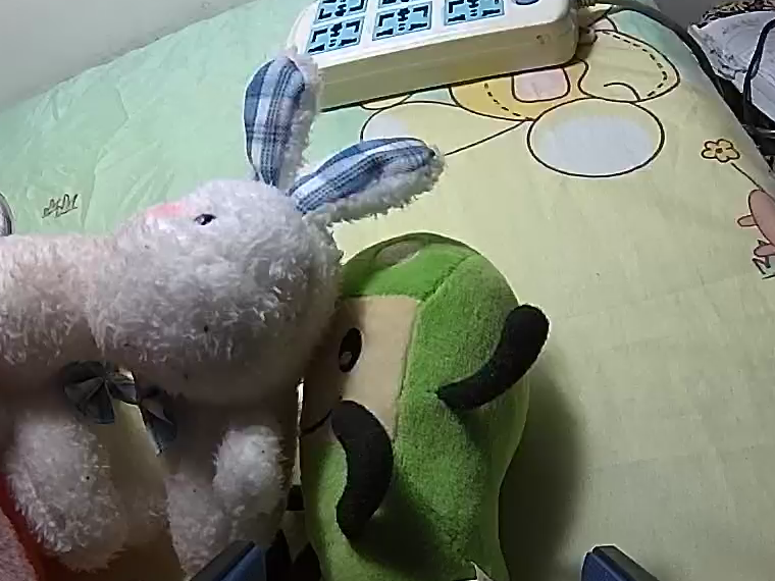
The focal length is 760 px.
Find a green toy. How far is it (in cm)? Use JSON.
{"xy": [425, 442], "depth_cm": 21.1}
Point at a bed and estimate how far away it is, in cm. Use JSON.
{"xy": [731, 361], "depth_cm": 27.1}
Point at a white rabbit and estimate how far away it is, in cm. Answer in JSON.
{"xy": [160, 340], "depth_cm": 19.7}
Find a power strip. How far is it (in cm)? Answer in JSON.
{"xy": [435, 24], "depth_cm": 39.8}
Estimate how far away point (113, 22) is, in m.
0.559
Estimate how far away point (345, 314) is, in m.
0.236
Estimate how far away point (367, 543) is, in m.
0.205
